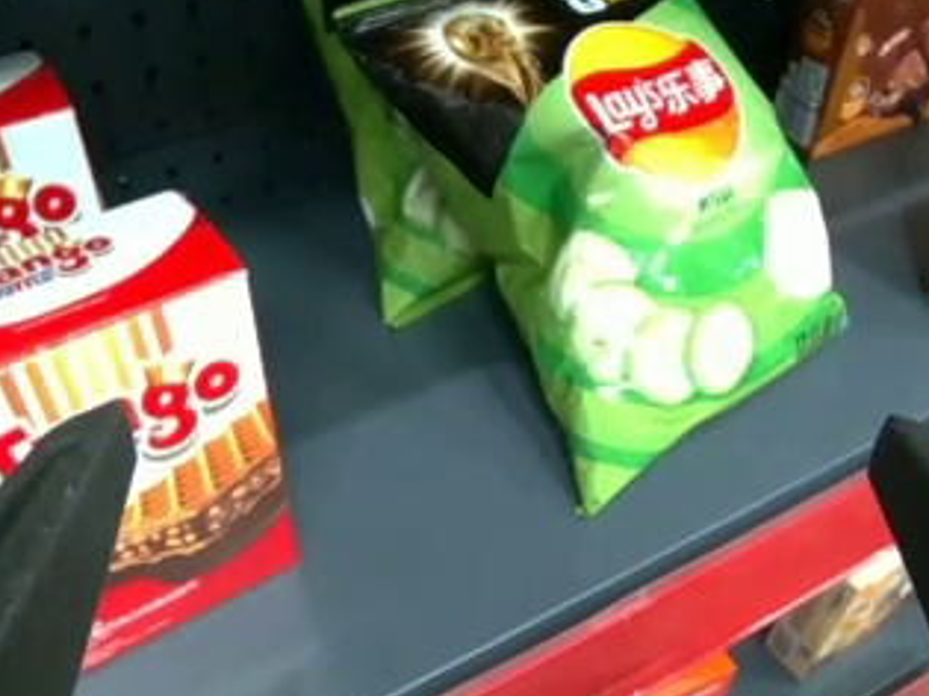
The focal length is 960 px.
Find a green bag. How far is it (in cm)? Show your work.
Pixel: (611, 160)
Opposite edges: (488, 250), (768, 105)
Size in the image = √((768 - 488)² + (250 - 105)²) = 315 px
Physical size ≈ 12.3 cm
Distance from the camera = focal length × physical size / size in the image = 960 × 12.3 / 315 = 37.5 cm
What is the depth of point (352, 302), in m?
0.462
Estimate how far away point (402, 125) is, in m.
0.418
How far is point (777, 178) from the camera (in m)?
0.371
